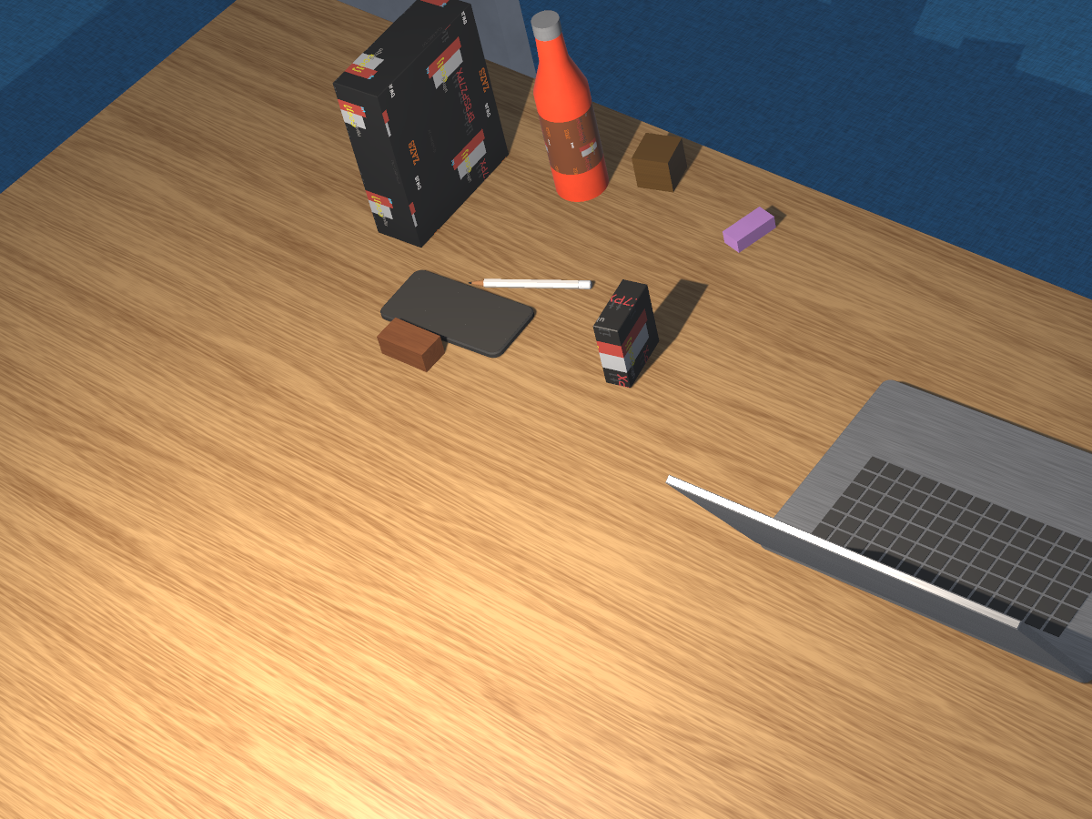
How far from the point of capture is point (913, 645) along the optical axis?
2.405 meters

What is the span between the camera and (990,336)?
2.656 m

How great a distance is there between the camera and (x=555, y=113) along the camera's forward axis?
282.0 cm

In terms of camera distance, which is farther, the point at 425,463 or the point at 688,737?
the point at 425,463

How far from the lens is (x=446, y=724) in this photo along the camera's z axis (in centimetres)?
244.0

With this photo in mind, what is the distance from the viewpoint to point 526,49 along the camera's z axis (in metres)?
3.939

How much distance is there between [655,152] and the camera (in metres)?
2.877

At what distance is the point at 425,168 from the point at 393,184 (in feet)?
0.134

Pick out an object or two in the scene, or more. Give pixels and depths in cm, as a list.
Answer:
- laptop (946,523): 248.1 cm
- block (659,162): 286.6 cm

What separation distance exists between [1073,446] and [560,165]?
669mm

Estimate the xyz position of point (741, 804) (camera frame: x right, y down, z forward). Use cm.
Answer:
(17.1, 34.7, 231.9)

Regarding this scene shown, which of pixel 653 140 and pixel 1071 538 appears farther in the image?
pixel 653 140

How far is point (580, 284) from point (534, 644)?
18.85 inches

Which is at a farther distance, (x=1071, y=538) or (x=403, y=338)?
(x=403, y=338)

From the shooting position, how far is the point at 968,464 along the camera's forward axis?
99.51 inches

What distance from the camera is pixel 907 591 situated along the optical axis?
2268mm

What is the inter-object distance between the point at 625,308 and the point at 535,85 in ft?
1.011

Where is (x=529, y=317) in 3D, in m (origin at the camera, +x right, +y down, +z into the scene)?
(-0.018, -0.097, 2.786)
